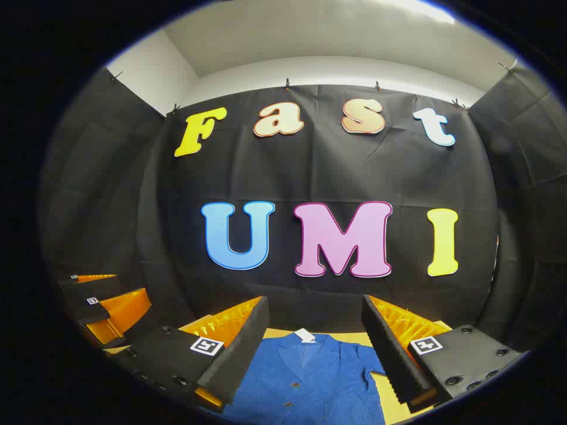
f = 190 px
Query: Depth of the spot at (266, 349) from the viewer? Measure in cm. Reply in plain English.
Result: The spot at (266, 349) sits 51.5 cm from the camera.
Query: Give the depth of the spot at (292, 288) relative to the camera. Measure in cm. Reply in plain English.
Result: From the lens, the spot at (292, 288) is about 68.1 cm away.
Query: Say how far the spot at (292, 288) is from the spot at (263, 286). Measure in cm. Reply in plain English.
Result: A string stretched from the spot at (292, 288) to the spot at (263, 286) would measure 12.0 cm.
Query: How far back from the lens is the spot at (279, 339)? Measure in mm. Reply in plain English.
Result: The spot at (279, 339) appears at a camera distance of 591 mm.
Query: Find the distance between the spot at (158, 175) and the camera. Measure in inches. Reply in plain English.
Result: In this image, the depth of the spot at (158, 175) is roughly 31.4 in.
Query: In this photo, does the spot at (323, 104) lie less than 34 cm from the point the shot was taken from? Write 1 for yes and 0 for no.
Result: 0
